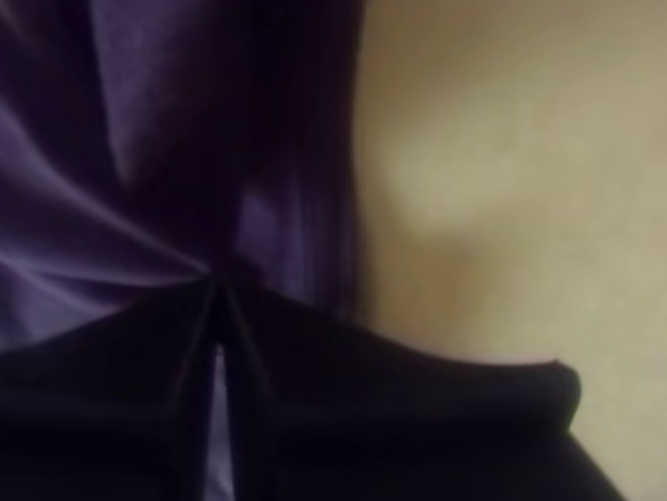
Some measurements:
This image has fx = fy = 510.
What depth does the camera see pixel (460, 127) at?
A. 374 mm B. 122 mm C. 655 mm D. 213 mm
-> B.
How far into the scene is pixel (405, 106), counting from the camera?
A. 123 mm B. 248 mm
-> A.
Camera-to-pixel (301, 213) range?
A. 140 mm B. 212 mm C. 93 mm D. 61 mm
-> A.
Quick sanity check: pixel (279, 225) more than 70 mm out from the camera?
A. No B. Yes
-> B.
Depth of pixel (386, 199) from the viewer?
A. 136 mm B. 71 mm
-> A.
Between pixel (386, 199) and pixel (460, 127), what's the distance?
A. 16 mm B. 9 mm C. 28 mm
-> C.
Could you estimate how far pixel (572, 130) is from the camera?
A. 114 mm B. 181 mm
-> A.
